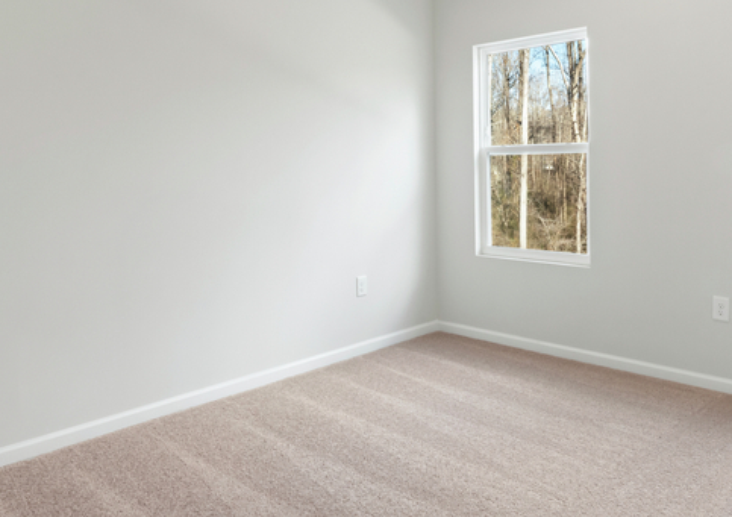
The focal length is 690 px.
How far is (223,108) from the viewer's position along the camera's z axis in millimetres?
3444

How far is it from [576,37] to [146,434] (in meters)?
2.94

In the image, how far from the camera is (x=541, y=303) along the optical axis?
402 centimetres

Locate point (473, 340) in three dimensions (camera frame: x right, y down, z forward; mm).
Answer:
(703, 512, 4400)

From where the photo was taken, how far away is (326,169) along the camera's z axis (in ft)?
12.9

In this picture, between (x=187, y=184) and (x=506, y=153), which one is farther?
(x=506, y=153)

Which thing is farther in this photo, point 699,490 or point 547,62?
point 547,62

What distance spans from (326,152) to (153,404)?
5.07ft

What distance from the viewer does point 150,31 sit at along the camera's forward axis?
316cm

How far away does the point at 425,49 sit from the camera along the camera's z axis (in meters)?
4.39

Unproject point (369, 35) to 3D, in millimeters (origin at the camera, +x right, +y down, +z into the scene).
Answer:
(26, -1345, 4038)

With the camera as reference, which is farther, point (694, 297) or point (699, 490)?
point (694, 297)

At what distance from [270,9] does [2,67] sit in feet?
4.31

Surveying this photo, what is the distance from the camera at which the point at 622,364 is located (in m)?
3.64

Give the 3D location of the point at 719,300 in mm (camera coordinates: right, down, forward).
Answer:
(1735, 211, 3205)

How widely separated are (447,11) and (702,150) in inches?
76.5

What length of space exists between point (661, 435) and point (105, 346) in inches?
94.3

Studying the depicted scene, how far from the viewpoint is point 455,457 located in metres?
2.76

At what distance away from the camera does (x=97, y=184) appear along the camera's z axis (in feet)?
10.1

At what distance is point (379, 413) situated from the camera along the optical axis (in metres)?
3.27

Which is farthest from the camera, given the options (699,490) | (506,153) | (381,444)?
(506,153)

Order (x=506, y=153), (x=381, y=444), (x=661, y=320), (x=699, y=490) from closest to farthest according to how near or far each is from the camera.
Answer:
1. (x=699, y=490)
2. (x=381, y=444)
3. (x=661, y=320)
4. (x=506, y=153)

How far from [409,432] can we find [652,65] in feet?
7.11
